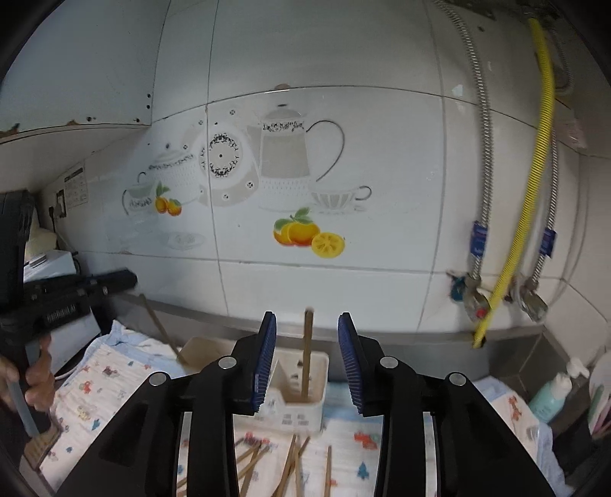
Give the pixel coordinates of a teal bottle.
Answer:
(546, 398)

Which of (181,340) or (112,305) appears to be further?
(112,305)

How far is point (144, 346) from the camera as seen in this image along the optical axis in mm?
434

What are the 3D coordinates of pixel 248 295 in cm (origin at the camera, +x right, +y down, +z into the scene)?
(-9.3, 5.9, 38.2)

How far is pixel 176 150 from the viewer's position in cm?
30.6

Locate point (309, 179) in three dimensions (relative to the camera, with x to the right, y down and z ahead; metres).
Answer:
(0.006, -0.105, 0.294)

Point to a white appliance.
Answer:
(54,264)

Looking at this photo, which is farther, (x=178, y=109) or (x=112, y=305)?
(x=112, y=305)

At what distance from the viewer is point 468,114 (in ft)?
0.69

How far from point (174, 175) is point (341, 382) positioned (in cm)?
45.6

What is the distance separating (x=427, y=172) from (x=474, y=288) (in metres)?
0.17

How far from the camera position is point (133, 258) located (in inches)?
16.25

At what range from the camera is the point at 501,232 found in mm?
256

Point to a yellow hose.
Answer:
(531,191)

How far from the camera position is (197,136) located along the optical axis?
294 millimetres

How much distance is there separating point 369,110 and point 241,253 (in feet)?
0.90

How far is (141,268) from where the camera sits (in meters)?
0.42

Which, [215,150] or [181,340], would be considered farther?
[181,340]

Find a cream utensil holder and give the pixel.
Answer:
(302, 398)

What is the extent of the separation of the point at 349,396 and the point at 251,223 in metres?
0.33

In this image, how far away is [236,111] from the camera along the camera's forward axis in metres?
0.27
